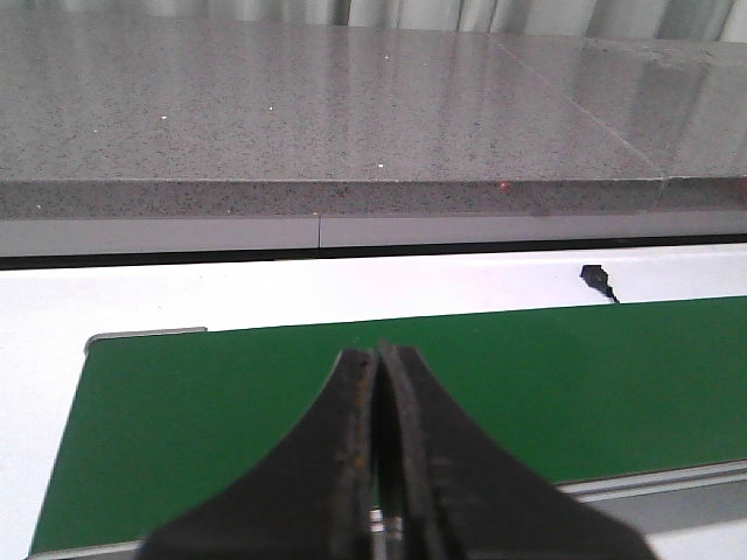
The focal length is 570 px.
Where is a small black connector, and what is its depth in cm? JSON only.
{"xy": [595, 277], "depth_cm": 61.7}
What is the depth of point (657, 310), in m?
0.477
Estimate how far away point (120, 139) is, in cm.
59.8
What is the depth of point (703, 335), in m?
0.457
